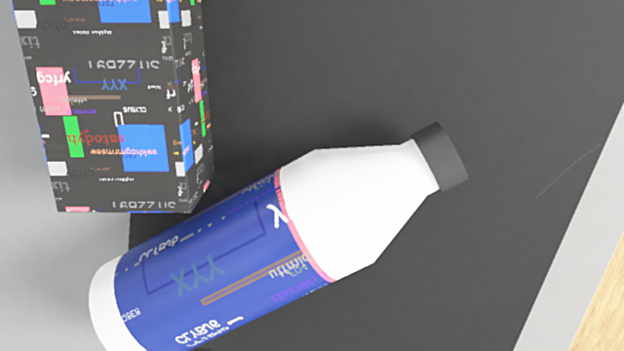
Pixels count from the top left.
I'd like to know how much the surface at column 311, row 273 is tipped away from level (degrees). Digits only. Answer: 19
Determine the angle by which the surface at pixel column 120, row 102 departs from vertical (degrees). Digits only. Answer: 90
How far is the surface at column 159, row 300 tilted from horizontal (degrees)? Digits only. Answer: 22
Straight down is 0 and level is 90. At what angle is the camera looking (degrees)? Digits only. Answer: 21
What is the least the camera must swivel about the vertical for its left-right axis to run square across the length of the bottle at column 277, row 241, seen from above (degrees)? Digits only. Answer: 58
